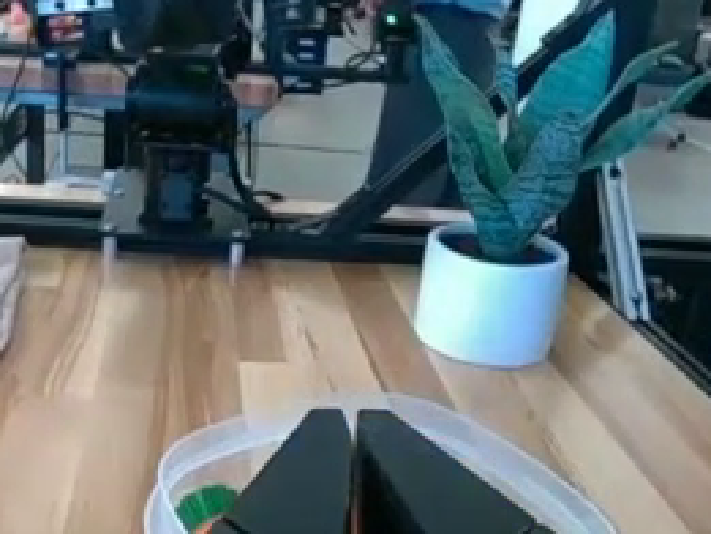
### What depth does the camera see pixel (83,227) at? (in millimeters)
around 731 mm

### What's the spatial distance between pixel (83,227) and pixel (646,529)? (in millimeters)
around 497 mm

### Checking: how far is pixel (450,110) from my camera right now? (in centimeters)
around 59.0 cm

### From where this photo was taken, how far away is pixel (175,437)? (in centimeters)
around 47.7 cm

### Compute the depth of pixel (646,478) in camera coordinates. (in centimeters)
around 49.7 cm

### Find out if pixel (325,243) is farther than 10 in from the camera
yes

